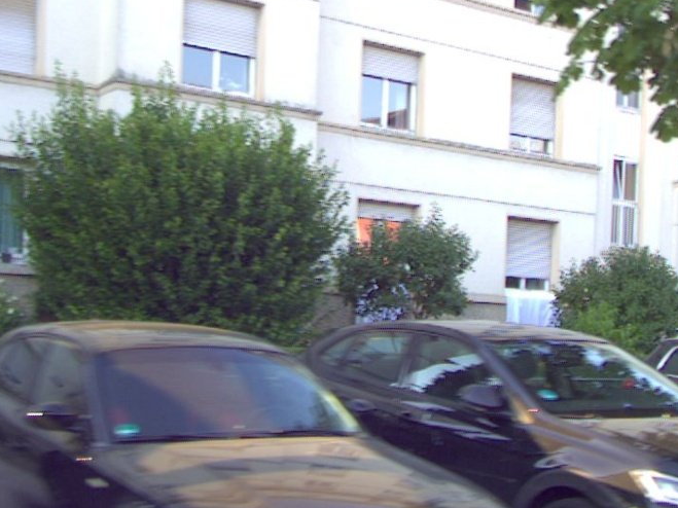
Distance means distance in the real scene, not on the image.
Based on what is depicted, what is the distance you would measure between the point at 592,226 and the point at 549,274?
73.0 inches

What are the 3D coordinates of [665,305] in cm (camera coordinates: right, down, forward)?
(624, 100, 2051)

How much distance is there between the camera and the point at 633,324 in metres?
18.9

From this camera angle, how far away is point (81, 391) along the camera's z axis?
4713 millimetres

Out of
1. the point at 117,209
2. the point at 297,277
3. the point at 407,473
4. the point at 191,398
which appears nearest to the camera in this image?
the point at 407,473

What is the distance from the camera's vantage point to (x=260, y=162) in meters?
13.5

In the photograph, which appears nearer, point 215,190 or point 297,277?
point 215,190

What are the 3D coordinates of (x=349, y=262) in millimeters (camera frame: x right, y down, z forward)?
(150, 171, 18617)

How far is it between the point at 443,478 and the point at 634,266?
17627 millimetres

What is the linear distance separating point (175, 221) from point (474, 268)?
10736mm

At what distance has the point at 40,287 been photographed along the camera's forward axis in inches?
632

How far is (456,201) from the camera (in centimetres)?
2220

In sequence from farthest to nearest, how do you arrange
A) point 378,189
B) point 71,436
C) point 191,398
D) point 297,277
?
point 378,189, point 297,277, point 191,398, point 71,436

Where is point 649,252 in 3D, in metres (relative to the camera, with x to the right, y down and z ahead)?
(6.16, 0.02, 21.30)

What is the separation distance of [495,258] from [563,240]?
7.44 feet

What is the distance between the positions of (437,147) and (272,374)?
17.0 m

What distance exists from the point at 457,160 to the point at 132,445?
1847cm

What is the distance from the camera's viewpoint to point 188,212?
13059 millimetres

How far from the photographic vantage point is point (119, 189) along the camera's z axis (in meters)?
13.0

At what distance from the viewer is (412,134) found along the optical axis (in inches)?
845

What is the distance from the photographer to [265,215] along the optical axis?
13193mm

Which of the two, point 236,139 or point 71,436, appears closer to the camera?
point 71,436

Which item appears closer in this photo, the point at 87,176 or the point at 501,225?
the point at 87,176
